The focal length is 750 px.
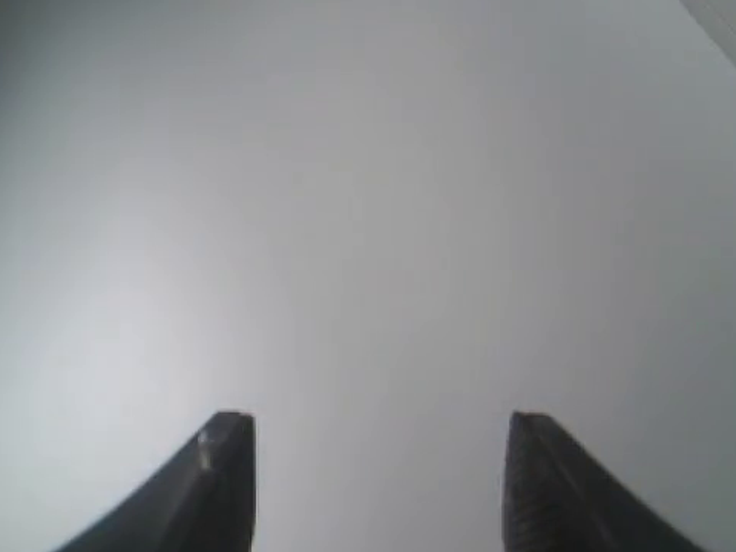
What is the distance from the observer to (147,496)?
0.292 ft

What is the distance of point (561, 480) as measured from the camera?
0.093 meters

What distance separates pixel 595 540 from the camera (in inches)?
3.17

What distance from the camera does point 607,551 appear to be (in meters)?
0.078

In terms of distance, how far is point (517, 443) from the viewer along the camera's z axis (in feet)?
0.356

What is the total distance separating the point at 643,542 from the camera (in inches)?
3.14

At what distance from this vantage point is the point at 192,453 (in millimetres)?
99

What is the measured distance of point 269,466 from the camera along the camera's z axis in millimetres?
418
